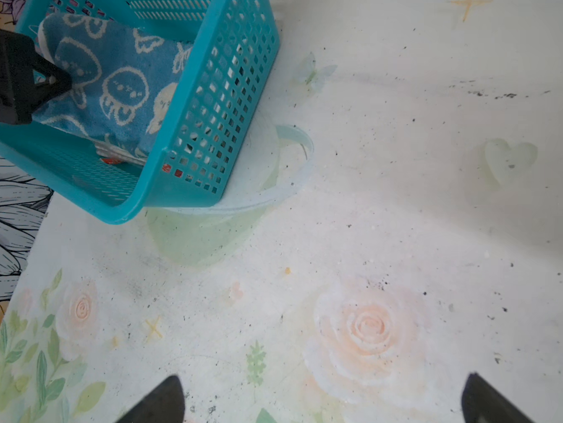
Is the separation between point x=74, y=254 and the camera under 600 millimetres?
yes
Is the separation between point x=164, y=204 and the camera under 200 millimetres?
no
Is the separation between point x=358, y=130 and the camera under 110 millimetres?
no
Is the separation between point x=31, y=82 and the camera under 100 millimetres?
no
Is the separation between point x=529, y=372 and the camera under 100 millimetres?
no
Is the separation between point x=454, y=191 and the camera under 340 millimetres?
yes
